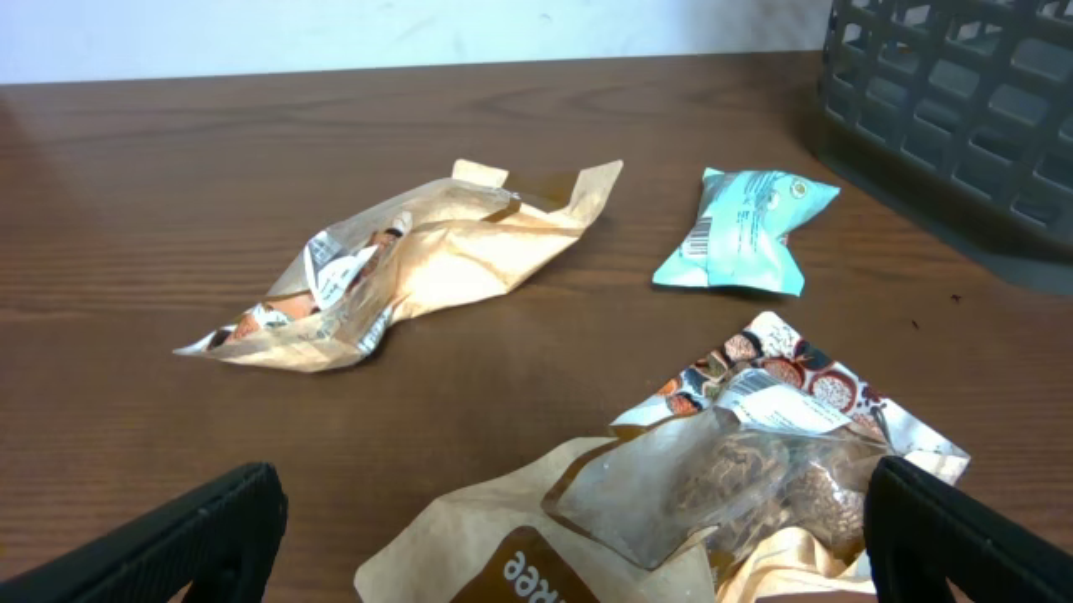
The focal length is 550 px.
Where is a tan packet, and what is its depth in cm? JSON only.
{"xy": [438, 250], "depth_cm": 28.8}
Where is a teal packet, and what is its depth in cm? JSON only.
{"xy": [758, 203], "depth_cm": 30.4}
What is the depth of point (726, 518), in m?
0.18
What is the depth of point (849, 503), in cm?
18.4
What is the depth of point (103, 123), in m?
0.49
